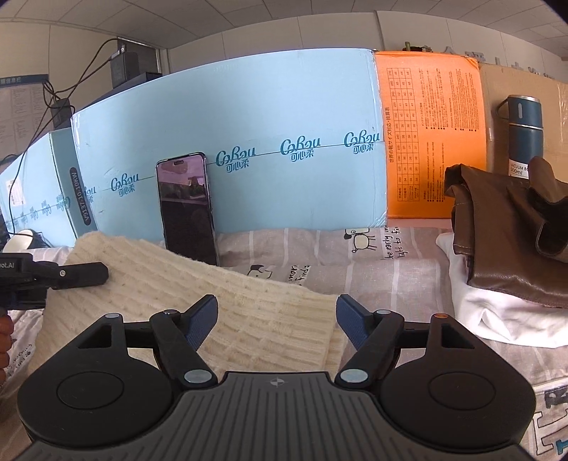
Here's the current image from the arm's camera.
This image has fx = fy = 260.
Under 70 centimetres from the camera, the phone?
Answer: Yes
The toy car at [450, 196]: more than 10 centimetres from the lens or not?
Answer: Toy car not found
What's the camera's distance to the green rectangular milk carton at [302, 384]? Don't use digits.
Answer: No green rectangular milk carton in view
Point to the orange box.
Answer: [433, 135]
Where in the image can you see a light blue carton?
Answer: [249, 117]
